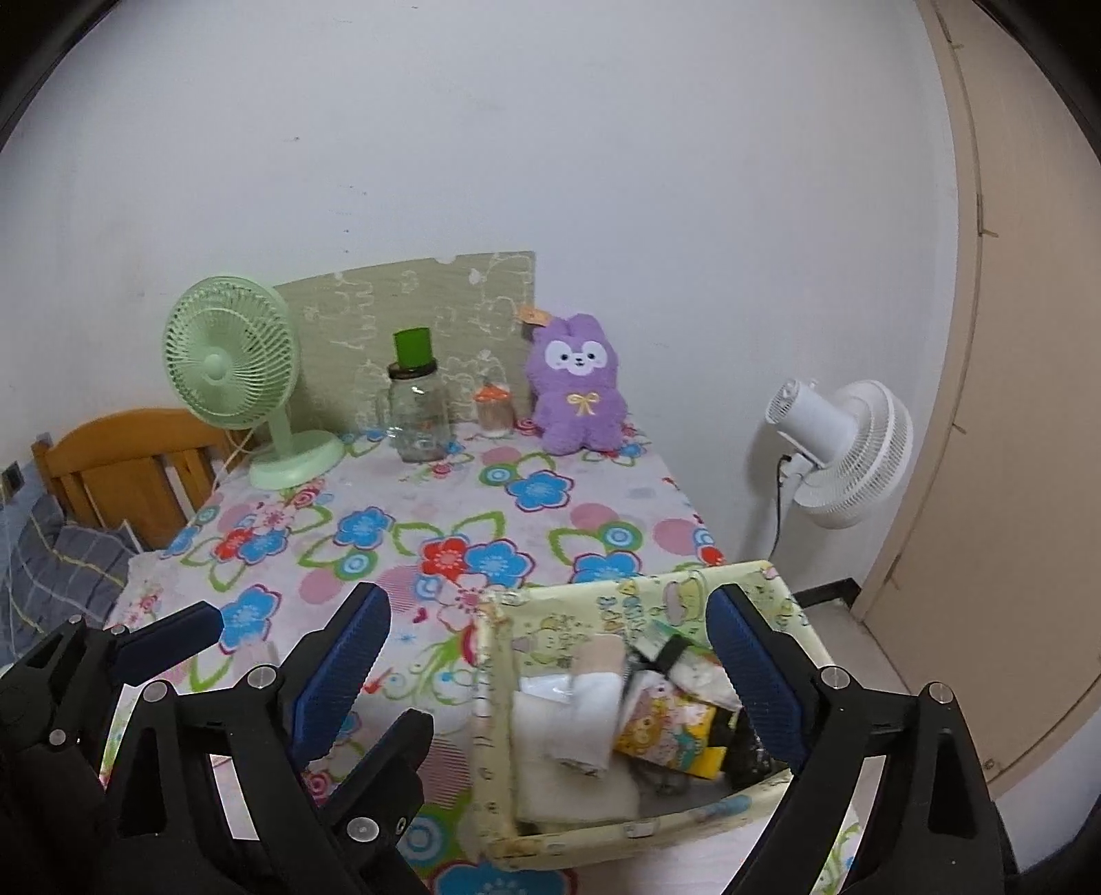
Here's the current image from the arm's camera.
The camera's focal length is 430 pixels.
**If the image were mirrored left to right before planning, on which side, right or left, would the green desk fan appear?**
right

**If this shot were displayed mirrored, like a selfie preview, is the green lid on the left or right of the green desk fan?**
left

